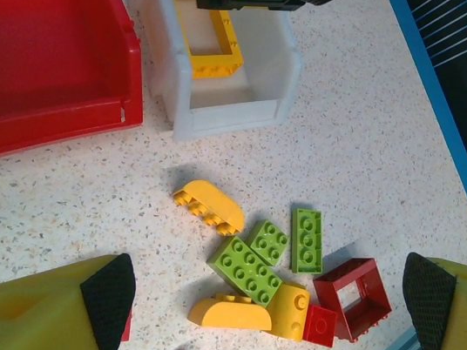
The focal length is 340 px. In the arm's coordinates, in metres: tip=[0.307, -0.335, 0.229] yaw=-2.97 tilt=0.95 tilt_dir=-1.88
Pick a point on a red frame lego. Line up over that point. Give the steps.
Red frame lego: pixel (352, 296)
Where the gripper would land: (123, 268)
Offset right in the image ≈ 0.243 m
Offset up in the image ≈ -0.029 m
Image right, in the arm's axes = (cos(yaw), sin(yaw)) = (cos(-2.97), sin(-2.97)) = (-0.985, -0.171)
Image up, in the arm's axes = (-sin(yaw), cos(yaw)) = (0.171, -0.985)
Move = offset right × image right + offset up × image up = 0.243 × (-0.985, -0.171) + (-0.029) × (0.171, -0.985) = (-0.244, -0.013) m
Target = tip + move = (0.307, -0.335) + (-0.244, -0.013) = (0.063, -0.348) m
Length of the move = √((-0.244)² + (-0.013)²) = 0.244 m
Lined up to begin with (within 0.02 m)? 0.244 ≥ 0.02, so no
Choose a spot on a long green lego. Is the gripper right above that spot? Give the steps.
Long green lego: pixel (306, 239)
Where the gripper would land: (123, 268)
Offset right in the image ≈ 0.176 m
Offset up in the image ≈ 0.029 m
Image right, in the arm's axes = (cos(yaw), sin(yaw)) = (cos(-2.97), sin(-2.97)) = (-0.985, -0.171)
Image up, in the arm's axes = (-sin(yaw), cos(yaw)) = (0.171, -0.985)
Move = offset right × image right + offset up × image up = 0.176 × (-0.985, -0.171) + 0.029 × (0.171, -0.985) = (-0.168, -0.059) m
Target = tip + move = (0.307, -0.335) + (-0.168, -0.059) = (0.139, -0.394) m
Length of the move = √((-0.168)² + (-0.059)²) = 0.178 m
Lined up (within 0.02 m)? 0.178 ≥ 0.02, so no
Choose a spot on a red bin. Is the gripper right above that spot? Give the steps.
Red bin: pixel (47, 45)
Where the gripper would land: (123, 268)
Offset right in the image ≈ -0.084 m
Offset up in the image ≈ 0.173 m
Image right, in the arm's axes = (cos(yaw), sin(yaw)) = (cos(-2.97), sin(-2.97)) = (-0.985, -0.171)
Image up, in the arm's axes = (-sin(yaw), cos(yaw)) = (0.171, -0.985)
Move = offset right × image right + offset up × image up = -0.084 × (-0.985, -0.171) + 0.173 × (0.171, -0.985) = (0.112, -0.156) m
Target = tip + move = (0.307, -0.335) + (0.112, -0.156) = (0.419, -0.491) m
Length of the move = √(0.112² + (-0.156)²) = 0.192 m
Lined up (within 0.02 m)? 0.192 ≥ 0.02, so no
